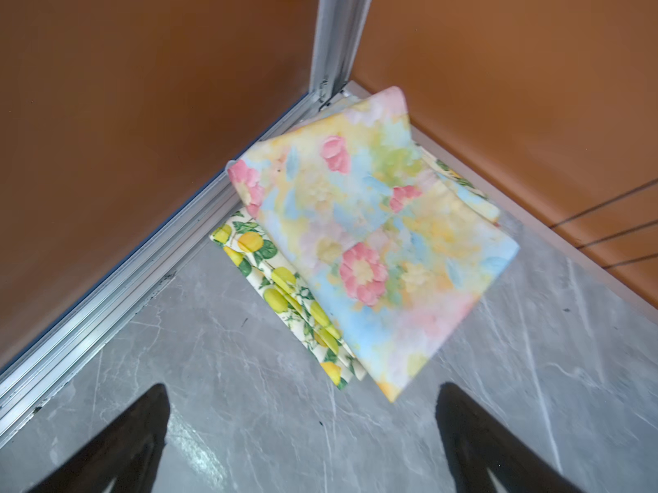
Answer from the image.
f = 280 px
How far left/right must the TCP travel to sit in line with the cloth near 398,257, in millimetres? 81mm right
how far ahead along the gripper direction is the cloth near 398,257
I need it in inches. 5.9in
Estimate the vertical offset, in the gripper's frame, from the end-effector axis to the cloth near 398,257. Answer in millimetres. 34mm down
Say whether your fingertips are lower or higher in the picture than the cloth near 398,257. lower
